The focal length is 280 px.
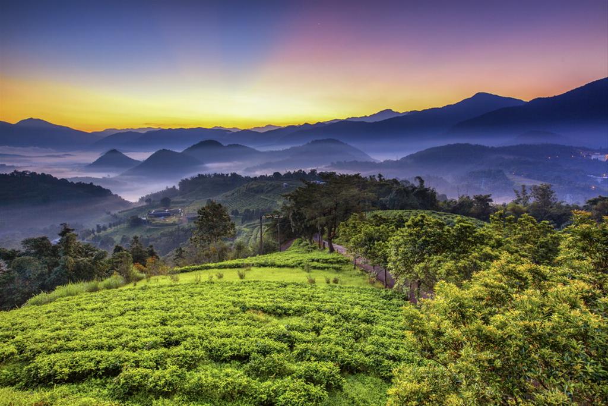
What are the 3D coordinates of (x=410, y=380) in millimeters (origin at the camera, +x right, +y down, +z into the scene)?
(2300, 3819, 6141)

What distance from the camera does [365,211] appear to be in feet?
182

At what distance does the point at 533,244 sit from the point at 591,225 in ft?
32.3

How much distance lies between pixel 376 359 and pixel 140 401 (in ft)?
24.4

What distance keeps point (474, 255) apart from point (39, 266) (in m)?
42.1

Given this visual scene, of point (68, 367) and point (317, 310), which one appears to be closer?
point (68, 367)

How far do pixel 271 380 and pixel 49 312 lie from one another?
13.1m

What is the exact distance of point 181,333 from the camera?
11.3 meters

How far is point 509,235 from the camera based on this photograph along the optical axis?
2073cm

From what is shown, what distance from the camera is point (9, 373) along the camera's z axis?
8789 mm

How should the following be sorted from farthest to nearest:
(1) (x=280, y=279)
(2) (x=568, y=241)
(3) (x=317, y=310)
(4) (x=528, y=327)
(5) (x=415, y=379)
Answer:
(1) (x=280, y=279) > (3) (x=317, y=310) > (2) (x=568, y=241) > (5) (x=415, y=379) > (4) (x=528, y=327)

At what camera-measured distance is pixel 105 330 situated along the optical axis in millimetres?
11492

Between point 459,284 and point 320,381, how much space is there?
28.3 feet

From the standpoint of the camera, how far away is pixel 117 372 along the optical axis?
8992mm

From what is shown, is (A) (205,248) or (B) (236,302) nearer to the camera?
(B) (236,302)

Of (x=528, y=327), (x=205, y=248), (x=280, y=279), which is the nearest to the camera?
(x=528, y=327)

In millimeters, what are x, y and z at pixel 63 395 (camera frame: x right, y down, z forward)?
(-6492, 5200, 7691)

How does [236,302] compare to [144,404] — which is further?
[236,302]

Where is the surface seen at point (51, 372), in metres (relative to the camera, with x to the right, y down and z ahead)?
(-7.66, 5.13, 8.62)

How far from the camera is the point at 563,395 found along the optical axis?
158 inches

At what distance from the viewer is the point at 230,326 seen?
12180 millimetres

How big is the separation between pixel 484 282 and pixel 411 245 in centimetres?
853

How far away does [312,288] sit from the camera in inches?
752
